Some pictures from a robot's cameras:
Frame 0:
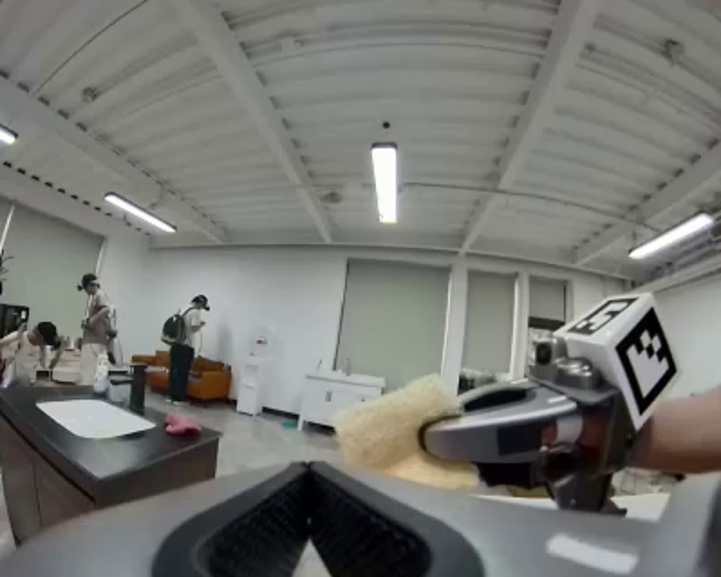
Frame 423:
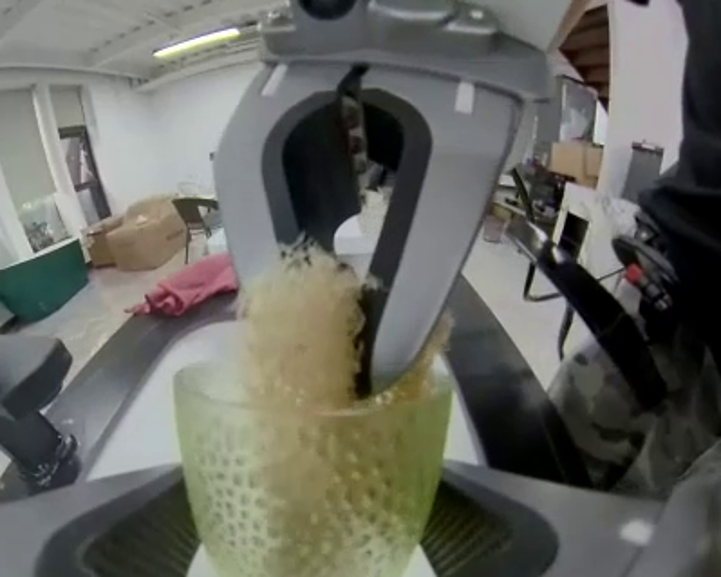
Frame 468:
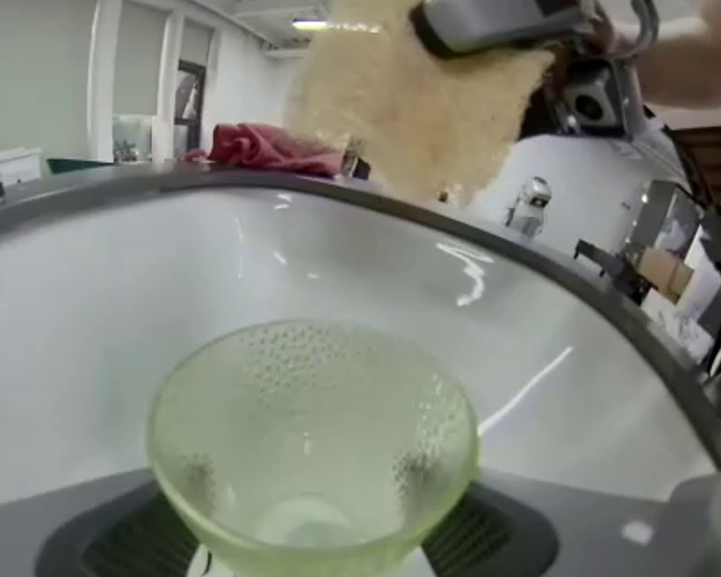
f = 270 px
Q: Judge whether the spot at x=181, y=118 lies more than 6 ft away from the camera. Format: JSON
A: {"estimate": true}
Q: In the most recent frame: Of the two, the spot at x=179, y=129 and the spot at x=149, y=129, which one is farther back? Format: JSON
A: {"estimate": "spot at x=179, y=129"}
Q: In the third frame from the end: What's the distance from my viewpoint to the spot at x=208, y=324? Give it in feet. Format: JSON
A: {"estimate_ft": 13.2}
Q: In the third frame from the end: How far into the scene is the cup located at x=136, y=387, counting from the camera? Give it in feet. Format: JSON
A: {"estimate_ft": 2.5}
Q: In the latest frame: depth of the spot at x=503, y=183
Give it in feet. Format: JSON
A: {"estimate_ft": 10.6}
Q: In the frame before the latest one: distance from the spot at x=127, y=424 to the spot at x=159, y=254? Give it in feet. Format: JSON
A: {"estimate_ft": 9.9}
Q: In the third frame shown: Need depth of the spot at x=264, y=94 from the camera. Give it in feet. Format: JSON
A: {"estimate_ft": 13.6}
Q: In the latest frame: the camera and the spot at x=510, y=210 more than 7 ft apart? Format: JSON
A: {"estimate": true}
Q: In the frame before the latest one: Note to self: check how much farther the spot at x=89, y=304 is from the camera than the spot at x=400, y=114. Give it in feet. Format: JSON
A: {"estimate_ft": 5.5}
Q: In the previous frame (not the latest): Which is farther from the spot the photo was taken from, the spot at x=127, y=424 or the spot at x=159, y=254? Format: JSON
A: {"estimate": "spot at x=159, y=254"}
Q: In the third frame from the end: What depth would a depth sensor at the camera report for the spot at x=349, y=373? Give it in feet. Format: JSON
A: {"estimate_ft": 12.0}
